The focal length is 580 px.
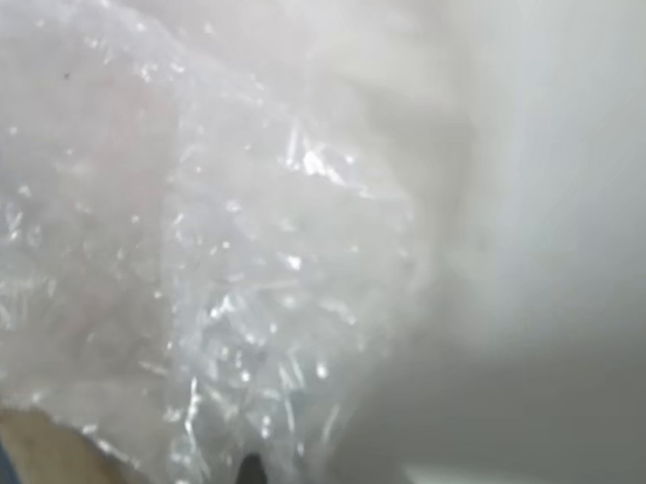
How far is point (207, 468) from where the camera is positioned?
0.110 meters

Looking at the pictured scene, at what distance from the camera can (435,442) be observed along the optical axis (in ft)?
0.297

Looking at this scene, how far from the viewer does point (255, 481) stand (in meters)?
0.089

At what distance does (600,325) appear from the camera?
0.244 feet

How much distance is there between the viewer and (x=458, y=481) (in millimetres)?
89

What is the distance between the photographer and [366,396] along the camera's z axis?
98 mm

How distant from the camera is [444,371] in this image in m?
0.088

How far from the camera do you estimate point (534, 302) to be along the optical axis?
7.9cm
